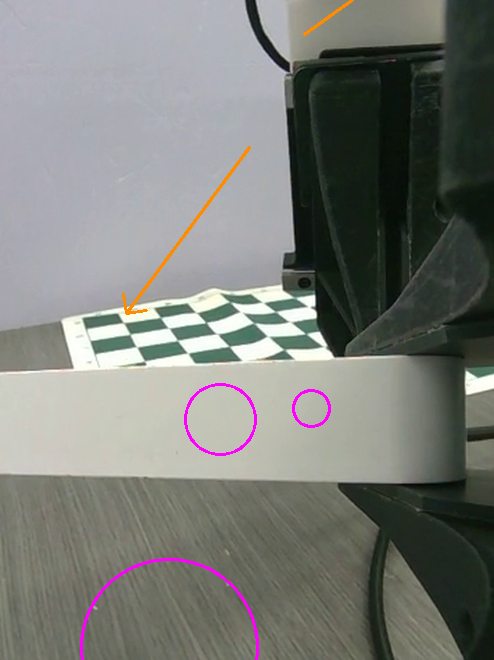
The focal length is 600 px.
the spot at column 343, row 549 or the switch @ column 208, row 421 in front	switch @ column 208, row 421
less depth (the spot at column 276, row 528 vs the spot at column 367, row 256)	spot at column 367, row 256
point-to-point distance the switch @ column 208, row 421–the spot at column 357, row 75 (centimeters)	14.2
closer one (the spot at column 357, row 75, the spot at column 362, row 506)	spot at column 362, row 506
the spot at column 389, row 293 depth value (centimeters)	21.5
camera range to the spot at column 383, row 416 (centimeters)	10.7
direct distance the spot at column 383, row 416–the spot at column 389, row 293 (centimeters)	11.4
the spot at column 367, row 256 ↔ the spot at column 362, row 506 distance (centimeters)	11.4
